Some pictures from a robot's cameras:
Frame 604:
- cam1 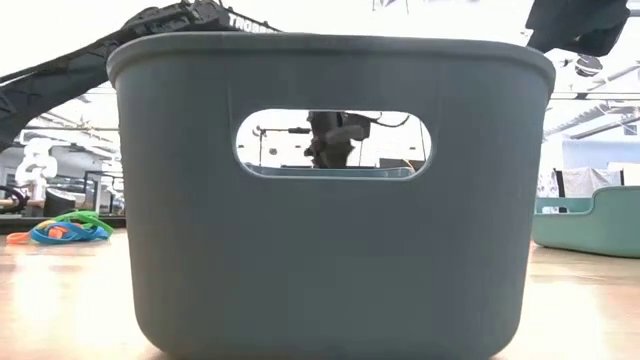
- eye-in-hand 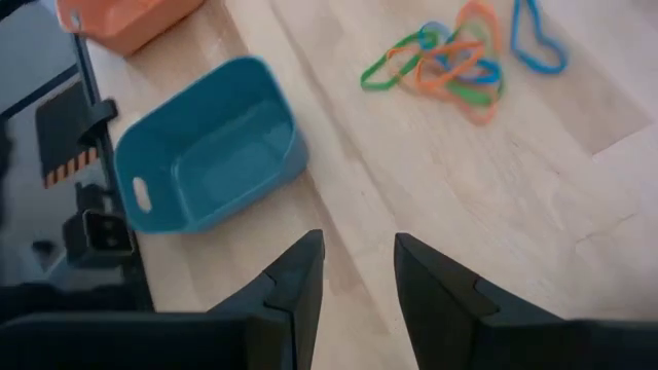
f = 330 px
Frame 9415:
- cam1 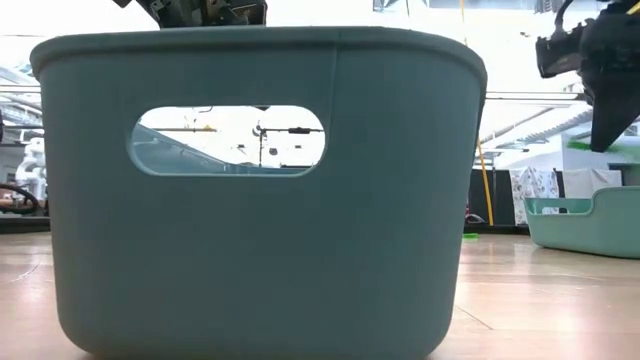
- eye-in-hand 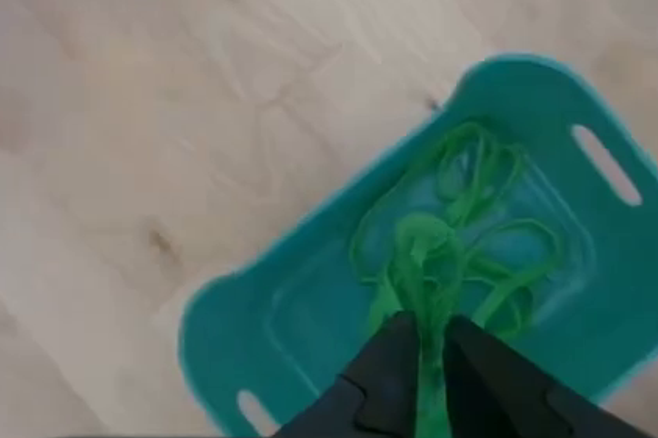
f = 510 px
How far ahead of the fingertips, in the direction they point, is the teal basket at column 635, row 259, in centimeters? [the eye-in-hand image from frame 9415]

About 7.1 centimeters.

